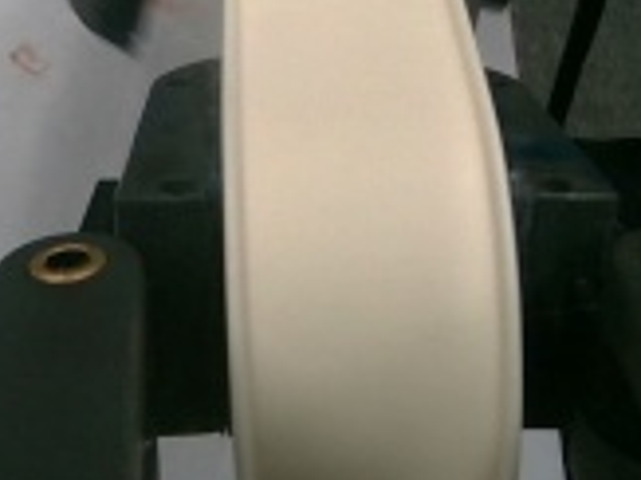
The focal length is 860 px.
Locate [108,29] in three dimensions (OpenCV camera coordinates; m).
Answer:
(-0.035, -0.035, 0.138)

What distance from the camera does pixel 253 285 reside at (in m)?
0.074

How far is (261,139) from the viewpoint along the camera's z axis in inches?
3.09

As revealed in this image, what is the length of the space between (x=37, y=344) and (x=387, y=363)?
0.096 ft

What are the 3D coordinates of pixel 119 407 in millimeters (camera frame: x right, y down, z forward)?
(-14, 12, 61)

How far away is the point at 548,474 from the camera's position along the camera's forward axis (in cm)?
20.3

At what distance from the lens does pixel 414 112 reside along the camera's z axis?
81mm

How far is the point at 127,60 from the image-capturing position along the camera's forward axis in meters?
0.262

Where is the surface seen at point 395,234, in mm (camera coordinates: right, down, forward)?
(7, -1, 76)

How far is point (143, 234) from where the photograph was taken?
83 millimetres

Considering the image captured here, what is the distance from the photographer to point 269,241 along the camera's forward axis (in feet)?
0.246

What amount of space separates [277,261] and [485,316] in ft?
0.062

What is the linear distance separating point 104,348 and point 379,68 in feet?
0.123

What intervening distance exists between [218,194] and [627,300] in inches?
1.52

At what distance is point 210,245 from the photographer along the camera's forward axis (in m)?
0.083

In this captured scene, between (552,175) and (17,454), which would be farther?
(552,175)

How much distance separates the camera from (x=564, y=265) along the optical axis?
86mm

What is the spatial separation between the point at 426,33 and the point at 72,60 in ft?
0.652

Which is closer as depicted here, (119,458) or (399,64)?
(119,458)
